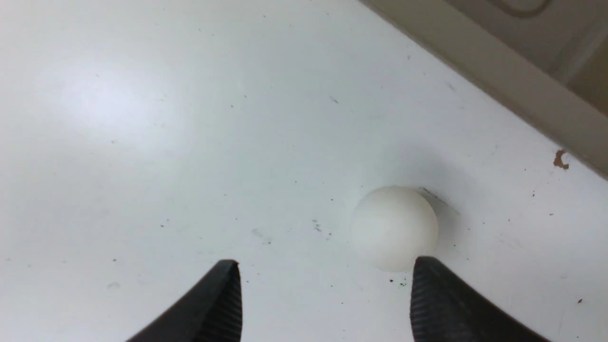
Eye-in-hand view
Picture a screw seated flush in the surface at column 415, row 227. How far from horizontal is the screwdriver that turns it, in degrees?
75 deg
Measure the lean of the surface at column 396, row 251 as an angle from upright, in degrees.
80 deg
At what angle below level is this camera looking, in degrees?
87 deg
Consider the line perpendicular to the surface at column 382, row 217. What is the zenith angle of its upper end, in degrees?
31 deg
